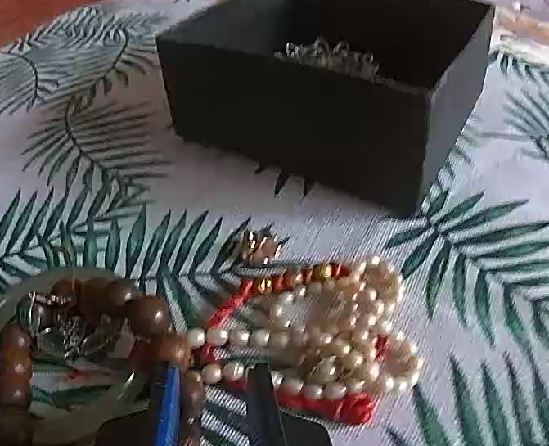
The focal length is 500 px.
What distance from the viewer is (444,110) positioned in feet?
0.60

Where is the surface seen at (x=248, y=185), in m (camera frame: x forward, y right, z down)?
(0.220, -0.011, -0.016)

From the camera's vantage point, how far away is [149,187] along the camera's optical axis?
0.22 meters

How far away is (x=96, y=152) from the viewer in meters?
0.25

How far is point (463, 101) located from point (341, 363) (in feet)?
0.46

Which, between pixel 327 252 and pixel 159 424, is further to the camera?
pixel 327 252

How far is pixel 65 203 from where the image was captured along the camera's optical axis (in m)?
0.22

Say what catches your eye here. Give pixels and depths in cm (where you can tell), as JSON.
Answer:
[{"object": "brown wooden bead bracelet", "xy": [85, 334]}, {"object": "black open box", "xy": [322, 96], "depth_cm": 18.6}]

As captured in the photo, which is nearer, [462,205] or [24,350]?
[24,350]

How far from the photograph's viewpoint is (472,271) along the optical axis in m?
0.18

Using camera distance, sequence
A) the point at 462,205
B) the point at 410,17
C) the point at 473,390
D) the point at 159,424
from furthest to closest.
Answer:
the point at 410,17 > the point at 462,205 > the point at 473,390 > the point at 159,424

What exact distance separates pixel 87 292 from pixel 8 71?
0.927ft

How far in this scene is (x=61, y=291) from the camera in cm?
16.7

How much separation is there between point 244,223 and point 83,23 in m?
0.33

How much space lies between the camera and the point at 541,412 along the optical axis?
5.30 inches

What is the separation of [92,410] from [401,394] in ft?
0.31

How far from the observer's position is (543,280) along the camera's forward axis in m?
0.17

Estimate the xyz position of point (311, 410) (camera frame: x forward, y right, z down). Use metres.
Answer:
(0.141, 0.012, 0.055)
